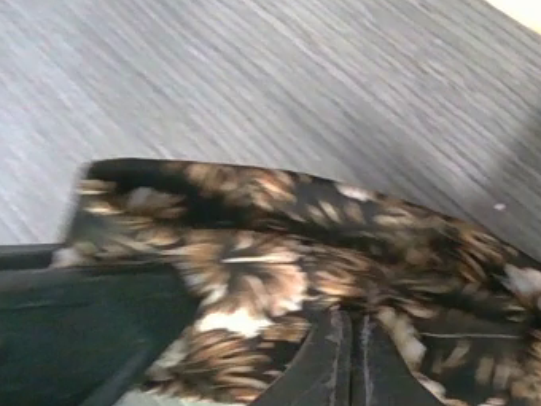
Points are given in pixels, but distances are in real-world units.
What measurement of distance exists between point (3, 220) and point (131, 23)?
135mm

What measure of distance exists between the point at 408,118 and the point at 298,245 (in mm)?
39

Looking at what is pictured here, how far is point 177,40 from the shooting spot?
201 millimetres

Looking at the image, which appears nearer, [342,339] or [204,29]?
[342,339]

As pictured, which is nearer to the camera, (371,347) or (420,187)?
(371,347)

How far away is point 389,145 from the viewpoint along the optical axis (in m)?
0.158

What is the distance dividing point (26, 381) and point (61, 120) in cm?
14.7

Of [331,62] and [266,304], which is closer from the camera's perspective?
[266,304]

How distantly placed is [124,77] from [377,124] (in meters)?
0.096

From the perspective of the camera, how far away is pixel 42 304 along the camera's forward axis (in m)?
0.123

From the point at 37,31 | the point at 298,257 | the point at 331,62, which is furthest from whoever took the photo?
the point at 37,31

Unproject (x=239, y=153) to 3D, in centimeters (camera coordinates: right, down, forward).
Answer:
(-0.8, -1.3, 19.5)

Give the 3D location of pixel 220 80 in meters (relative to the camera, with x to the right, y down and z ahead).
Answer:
(-0.013, -0.033, 0.193)

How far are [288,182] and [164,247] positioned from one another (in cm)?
2.8

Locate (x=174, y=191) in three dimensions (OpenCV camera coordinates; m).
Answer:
(-0.017, -0.002, 0.133)

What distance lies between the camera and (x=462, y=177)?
0.146m

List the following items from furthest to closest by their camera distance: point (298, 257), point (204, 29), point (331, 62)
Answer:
point (204, 29) > point (331, 62) > point (298, 257)

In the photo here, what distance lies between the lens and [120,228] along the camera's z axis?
0.425 feet

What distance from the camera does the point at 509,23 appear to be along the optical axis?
13.1cm

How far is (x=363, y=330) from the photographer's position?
5.02 inches

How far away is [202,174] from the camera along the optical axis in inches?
5.32

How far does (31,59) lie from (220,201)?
15.1cm

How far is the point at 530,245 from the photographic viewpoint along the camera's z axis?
13.9 cm
